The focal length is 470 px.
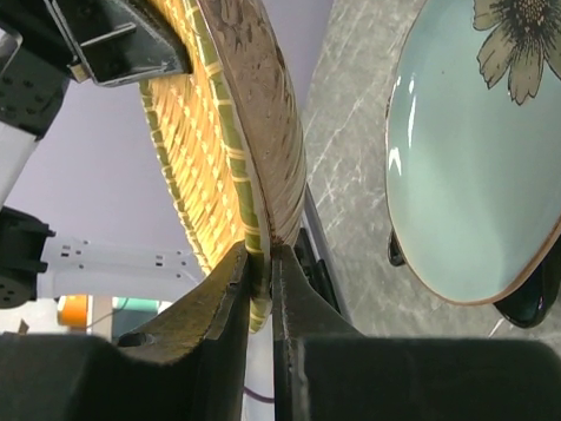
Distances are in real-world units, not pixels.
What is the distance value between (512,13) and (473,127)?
0.214 ft

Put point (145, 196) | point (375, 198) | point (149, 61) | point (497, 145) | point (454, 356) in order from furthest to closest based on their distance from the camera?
1. point (145, 196)
2. point (375, 198)
3. point (497, 145)
4. point (149, 61)
5. point (454, 356)

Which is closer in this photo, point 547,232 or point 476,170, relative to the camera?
point 547,232

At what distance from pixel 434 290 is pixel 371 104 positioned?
285 millimetres

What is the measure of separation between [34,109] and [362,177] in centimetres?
33.3

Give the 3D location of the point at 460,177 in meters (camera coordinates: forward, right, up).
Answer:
(0.285, 0.111, 0.020)

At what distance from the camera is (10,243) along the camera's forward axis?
0.491 m

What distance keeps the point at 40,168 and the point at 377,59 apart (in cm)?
60.1

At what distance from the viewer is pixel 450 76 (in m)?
0.298

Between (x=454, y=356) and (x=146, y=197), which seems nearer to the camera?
(x=454, y=356)

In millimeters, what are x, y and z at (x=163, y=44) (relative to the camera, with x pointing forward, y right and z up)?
(196, -50, 71)

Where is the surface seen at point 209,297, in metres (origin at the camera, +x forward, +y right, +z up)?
(0.099, -0.015, -0.018)

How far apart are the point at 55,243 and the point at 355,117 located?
1.229 ft

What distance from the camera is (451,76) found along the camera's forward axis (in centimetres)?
29.8

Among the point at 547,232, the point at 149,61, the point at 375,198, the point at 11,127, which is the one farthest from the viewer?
the point at 375,198

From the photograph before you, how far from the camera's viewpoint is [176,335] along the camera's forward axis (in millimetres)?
78

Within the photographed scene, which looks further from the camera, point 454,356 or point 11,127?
point 11,127

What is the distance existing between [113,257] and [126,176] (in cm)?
32.0

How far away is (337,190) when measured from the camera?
592 mm

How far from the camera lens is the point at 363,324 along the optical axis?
3.25 inches

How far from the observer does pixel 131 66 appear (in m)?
0.232

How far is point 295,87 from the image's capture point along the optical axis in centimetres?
74.8

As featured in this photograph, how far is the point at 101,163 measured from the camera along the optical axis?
0.803 metres
